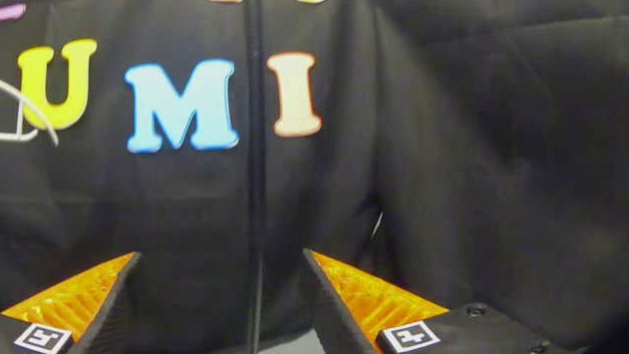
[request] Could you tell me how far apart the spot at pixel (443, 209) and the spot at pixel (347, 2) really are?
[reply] Around 0.976 meters.
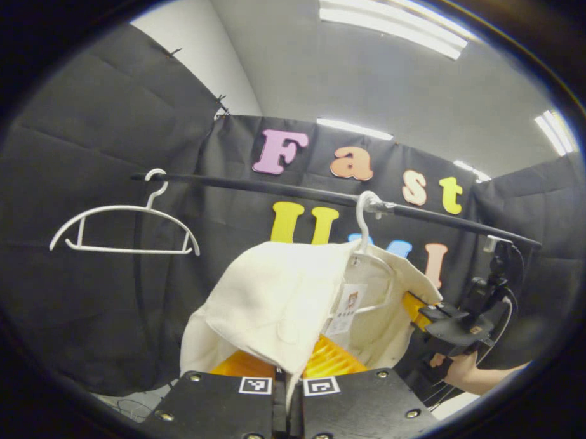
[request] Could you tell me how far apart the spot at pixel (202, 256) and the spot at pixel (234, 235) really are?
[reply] Around 0.215 meters.
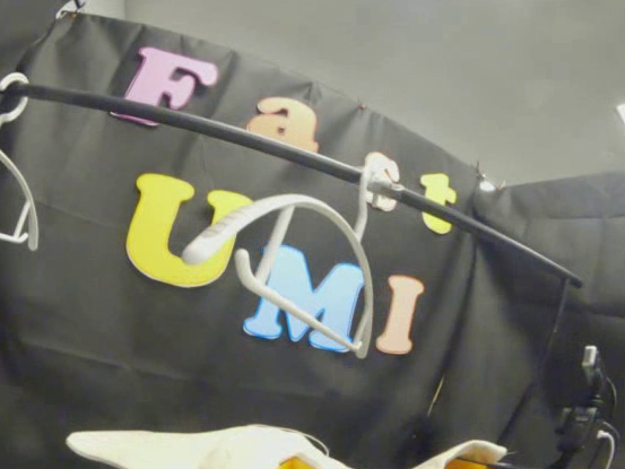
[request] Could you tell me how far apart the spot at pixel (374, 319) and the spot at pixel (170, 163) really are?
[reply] Around 0.905 meters.
